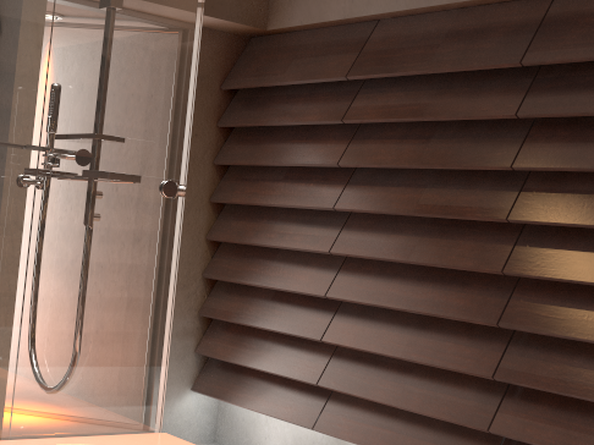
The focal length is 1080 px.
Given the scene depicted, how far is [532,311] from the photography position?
3802 millimetres

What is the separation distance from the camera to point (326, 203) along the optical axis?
4.71m

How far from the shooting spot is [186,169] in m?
2.76

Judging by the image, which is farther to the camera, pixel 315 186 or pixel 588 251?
pixel 315 186

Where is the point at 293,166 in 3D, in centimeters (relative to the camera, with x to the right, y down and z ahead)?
(-1, -26, 508)

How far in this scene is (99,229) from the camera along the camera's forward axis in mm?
2621

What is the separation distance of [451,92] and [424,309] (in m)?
0.86

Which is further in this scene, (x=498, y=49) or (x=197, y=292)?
(x=197, y=292)

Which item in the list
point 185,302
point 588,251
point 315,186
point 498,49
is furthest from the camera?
point 185,302

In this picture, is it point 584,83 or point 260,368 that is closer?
point 584,83

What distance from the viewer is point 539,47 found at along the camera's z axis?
152 inches

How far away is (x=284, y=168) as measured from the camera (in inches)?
202

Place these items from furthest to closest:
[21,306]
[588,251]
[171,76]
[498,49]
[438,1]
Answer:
[438,1]
[498,49]
[588,251]
[171,76]
[21,306]

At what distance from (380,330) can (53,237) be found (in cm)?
213

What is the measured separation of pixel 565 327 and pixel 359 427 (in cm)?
114

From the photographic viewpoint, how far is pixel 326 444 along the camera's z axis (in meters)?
4.84

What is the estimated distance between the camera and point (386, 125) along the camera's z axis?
458cm

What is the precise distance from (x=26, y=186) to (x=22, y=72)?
0.26 meters

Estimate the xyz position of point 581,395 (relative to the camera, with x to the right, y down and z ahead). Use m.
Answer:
(0.94, 0.57, 3.57)

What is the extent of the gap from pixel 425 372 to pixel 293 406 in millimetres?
800

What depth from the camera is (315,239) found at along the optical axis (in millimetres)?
4780

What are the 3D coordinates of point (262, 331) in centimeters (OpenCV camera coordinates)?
(-16, 52, 514)

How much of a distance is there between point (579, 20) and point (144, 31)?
180 centimetres
